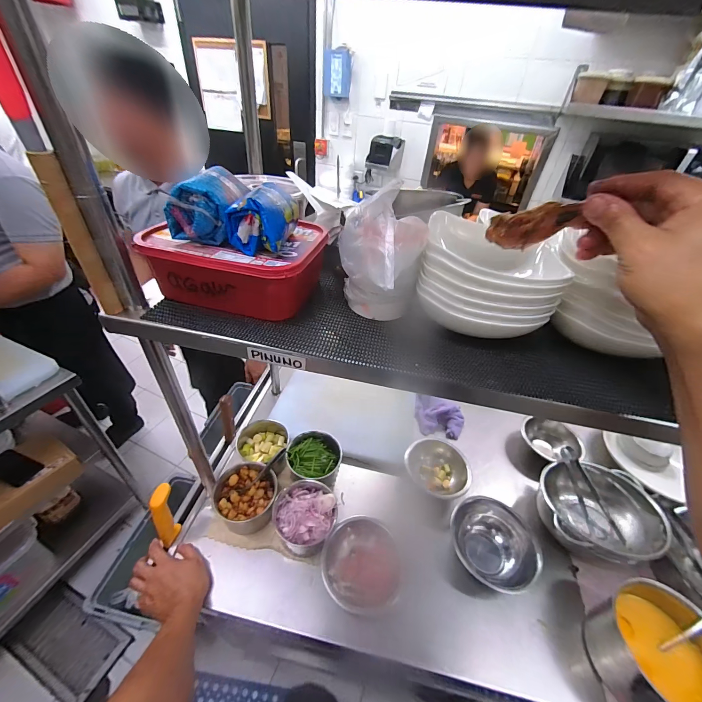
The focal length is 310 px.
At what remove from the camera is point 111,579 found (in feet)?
2.822

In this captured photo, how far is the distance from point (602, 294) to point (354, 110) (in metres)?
2.394

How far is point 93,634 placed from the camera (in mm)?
1163

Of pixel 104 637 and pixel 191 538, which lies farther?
pixel 104 637

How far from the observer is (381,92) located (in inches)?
77.83

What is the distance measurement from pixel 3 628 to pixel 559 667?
1660 mm

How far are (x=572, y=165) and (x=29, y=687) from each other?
3.251 meters

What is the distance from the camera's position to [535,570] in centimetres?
60.6

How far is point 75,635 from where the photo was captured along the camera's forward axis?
115.4cm

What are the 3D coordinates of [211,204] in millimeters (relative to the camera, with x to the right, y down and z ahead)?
(-145, -153, 323)

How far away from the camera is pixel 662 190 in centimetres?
23.8

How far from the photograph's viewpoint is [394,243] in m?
0.288

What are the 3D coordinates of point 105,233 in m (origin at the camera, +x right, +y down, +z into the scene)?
(-0.244, -0.117, 0.308)

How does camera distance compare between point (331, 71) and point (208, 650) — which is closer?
point (208, 650)

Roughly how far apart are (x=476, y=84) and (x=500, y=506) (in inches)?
87.64

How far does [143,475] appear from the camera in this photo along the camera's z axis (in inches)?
56.48

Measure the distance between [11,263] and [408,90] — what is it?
2201mm

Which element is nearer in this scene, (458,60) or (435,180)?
(458,60)

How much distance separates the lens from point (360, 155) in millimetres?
2242

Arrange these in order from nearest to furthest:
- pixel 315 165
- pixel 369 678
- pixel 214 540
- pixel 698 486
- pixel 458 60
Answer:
pixel 698 486, pixel 214 540, pixel 369 678, pixel 458 60, pixel 315 165

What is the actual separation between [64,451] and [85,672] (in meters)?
0.792

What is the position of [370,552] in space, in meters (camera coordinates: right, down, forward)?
(0.039, 0.414, 0.635)

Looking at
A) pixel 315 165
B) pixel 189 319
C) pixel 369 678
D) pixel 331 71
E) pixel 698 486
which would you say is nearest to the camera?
pixel 698 486
